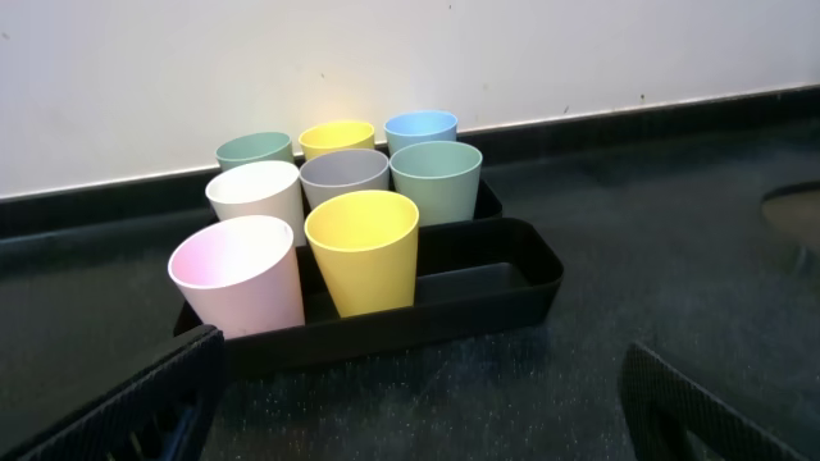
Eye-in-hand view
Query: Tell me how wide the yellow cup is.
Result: Approx. 6.6 cm.
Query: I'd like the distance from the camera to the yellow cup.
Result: Approx. 24.6 cm.
